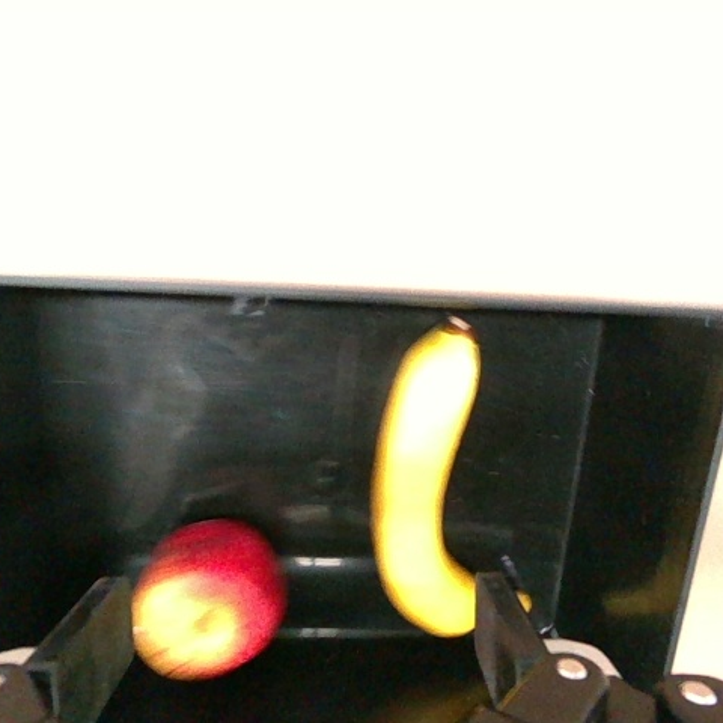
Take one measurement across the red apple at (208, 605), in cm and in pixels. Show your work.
Actual span ≈ 7.7 cm
Edge pixels: (202, 521), (213, 676)
Apparent span = sqrt((213 - 202)^2 + (676 - 521)^2) = 155 px
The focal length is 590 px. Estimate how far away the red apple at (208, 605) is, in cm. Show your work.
Depth = focal length * actual span / apparent span = 590 * 7.7 / 155 = 29.3 cm
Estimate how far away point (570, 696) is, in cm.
9.7
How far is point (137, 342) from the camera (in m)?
0.307
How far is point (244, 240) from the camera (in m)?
0.298
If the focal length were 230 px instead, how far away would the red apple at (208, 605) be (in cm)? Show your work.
Depth = focal length * actual span / apparent span = 230 * 7.7 / 155 = 11.4 cm
